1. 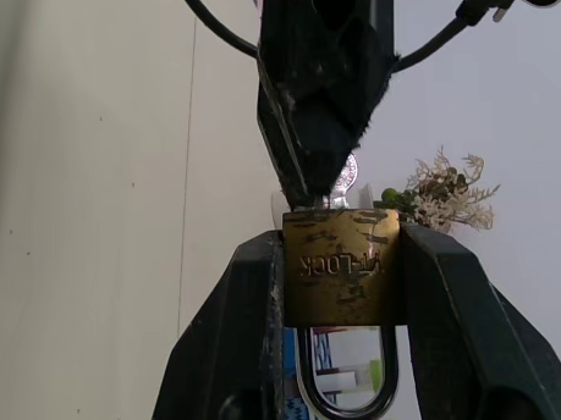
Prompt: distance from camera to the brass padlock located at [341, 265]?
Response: 9.4 cm

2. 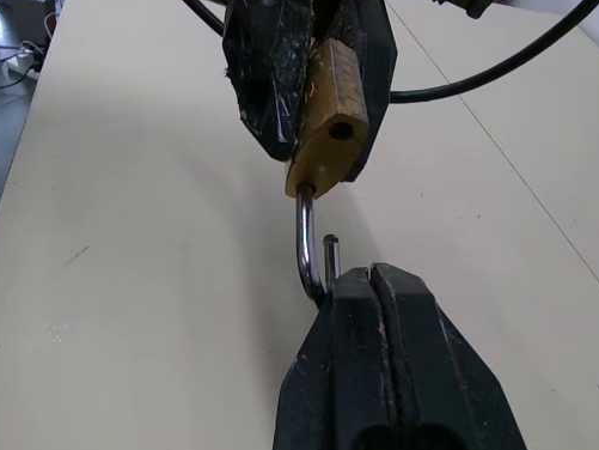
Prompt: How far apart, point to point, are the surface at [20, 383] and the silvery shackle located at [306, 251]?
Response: 17.1 cm

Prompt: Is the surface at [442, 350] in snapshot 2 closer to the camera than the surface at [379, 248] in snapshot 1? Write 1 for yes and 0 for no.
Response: 1

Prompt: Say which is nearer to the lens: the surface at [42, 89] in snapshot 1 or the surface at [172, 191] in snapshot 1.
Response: The surface at [42, 89] in snapshot 1

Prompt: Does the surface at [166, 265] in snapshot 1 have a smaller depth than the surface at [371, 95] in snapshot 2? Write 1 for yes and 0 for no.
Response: 0

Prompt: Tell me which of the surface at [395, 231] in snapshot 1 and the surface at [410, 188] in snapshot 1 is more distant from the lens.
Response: The surface at [410, 188] in snapshot 1

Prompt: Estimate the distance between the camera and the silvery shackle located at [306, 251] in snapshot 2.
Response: 9.7 cm

